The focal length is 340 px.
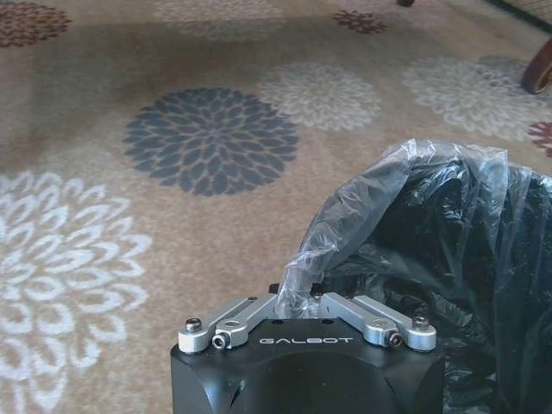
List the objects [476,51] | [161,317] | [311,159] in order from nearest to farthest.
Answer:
[161,317], [311,159], [476,51]

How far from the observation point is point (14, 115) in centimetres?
71.5

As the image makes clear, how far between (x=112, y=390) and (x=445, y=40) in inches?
57.69

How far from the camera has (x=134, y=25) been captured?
1.044 metres

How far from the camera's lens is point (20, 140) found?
2.202 feet

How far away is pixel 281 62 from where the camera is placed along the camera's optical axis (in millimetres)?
1004

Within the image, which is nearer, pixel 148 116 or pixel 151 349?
pixel 151 349

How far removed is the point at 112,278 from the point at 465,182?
486mm

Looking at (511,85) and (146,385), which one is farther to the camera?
(511,85)

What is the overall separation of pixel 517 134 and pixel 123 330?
1030mm

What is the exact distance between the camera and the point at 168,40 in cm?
101.0

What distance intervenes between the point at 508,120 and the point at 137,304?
41.10 inches

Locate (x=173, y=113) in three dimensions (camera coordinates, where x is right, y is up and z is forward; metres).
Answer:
(-0.240, 0.228, 0.784)

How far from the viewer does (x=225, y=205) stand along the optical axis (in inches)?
24.79

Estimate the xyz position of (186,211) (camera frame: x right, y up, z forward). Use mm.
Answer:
(-163, 0, 610)

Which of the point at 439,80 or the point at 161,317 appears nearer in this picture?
the point at 161,317

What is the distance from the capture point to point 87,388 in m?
0.416

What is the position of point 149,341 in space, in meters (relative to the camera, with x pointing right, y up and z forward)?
(-0.174, -0.177, 0.461)

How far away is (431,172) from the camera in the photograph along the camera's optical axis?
0.749 feet

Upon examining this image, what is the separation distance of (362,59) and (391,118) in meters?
0.311

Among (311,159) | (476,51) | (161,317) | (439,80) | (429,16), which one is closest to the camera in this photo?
(161,317)

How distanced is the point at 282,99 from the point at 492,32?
109.9 centimetres

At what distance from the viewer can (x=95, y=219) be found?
575mm
